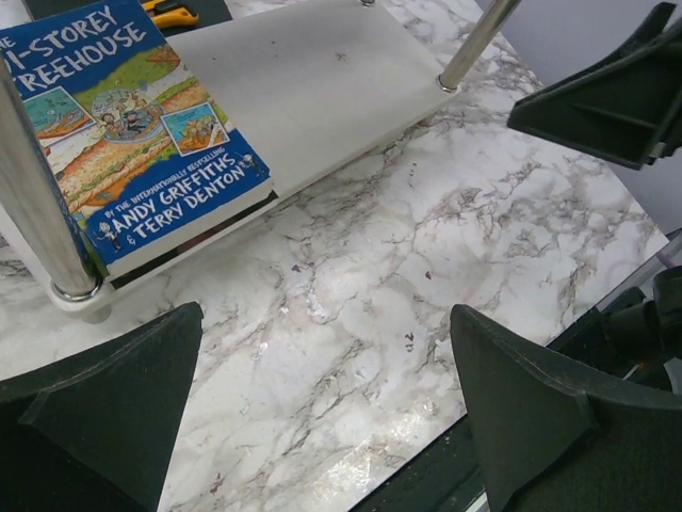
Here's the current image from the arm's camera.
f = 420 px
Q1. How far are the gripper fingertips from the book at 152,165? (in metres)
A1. 0.209

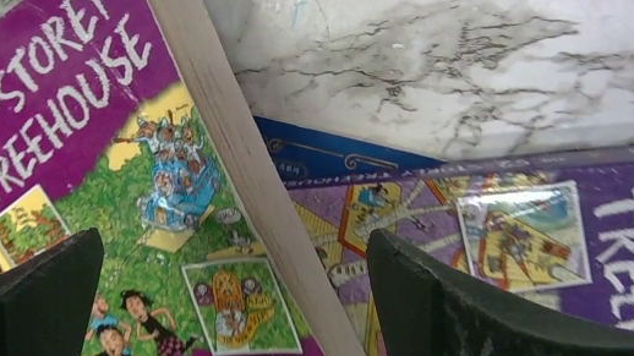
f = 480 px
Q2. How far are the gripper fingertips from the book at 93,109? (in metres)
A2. 0.072

